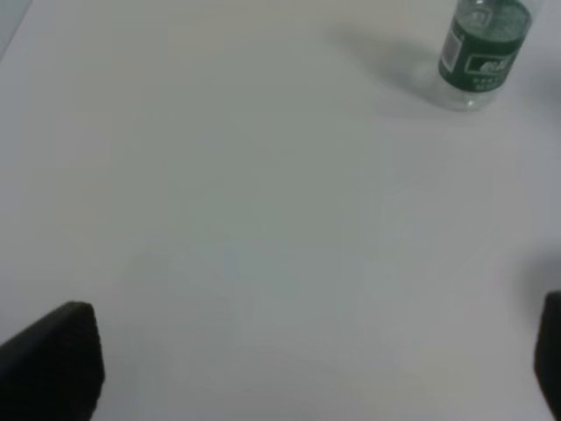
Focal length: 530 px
range to the point at (x=481, y=299): 359 millimetres
the point at (x=539, y=276) distance to camera: 371 millimetres
far object the point at (x=416, y=237) vs the point at (x=171, y=32): the point at (x=171, y=32)
depth of the point at (x=216, y=200): 405 millimetres
distance the point at (x=171, y=32) to the point at (x=477, y=209): 324 millimetres
d(the point at (x=216, y=200), the point at (x=481, y=299)): 202 millimetres
